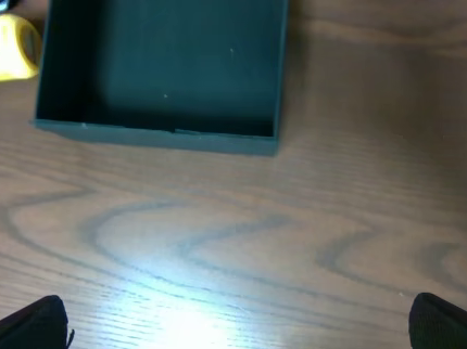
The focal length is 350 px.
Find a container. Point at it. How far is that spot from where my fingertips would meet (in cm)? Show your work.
Where the fingertips would meet: at (231, 322), depth ≈ 9.5 cm
Container: at (162, 72), depth ≈ 35.5 cm
Forward = object depth - fingertip depth = 35.5 - 9.5 = 26.0 cm
Right of the fingertips ≈ -7.1 cm
Down from the fingertips ≈ -15.8 cm
Total distance = √(forward² + right² + down²) = √(26.0² + (-7.1)² + (-15.8)²) = 31.2 cm
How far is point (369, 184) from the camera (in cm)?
33.7
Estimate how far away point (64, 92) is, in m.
0.321
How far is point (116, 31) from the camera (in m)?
0.360
